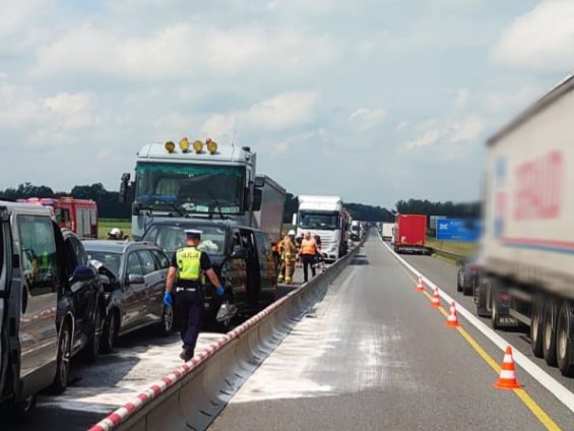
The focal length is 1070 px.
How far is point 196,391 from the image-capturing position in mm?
9517

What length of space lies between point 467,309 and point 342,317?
425 cm

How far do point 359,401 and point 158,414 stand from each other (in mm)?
3378

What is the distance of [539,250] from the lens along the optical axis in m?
5.28

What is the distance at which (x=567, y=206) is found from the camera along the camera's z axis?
4841mm

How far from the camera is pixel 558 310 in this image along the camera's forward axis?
1229cm

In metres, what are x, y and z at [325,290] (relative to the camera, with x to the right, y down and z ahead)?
(1.11, 2.15, 30.77)

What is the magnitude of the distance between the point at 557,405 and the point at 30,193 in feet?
146

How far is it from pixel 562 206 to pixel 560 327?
319 inches

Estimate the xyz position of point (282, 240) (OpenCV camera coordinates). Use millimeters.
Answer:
(-132, 793, 33957)

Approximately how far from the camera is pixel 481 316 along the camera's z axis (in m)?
22.3

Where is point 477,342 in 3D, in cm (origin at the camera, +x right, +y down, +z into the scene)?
(305, 202, 1716)

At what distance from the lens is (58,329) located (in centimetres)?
996

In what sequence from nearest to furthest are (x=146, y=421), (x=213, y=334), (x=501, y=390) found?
(x=146, y=421) → (x=501, y=390) → (x=213, y=334)

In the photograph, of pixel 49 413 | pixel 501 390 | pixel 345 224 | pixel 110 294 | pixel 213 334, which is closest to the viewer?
pixel 49 413

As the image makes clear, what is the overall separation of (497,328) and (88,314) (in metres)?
9.34

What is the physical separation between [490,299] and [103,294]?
29.4 feet

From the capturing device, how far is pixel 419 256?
3013 inches

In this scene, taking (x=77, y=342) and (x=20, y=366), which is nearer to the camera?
(x=20, y=366)

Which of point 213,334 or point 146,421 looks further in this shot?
point 213,334

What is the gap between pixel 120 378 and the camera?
39.1 ft

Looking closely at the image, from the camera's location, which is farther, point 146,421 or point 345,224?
point 345,224

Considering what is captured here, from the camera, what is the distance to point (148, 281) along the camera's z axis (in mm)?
15860
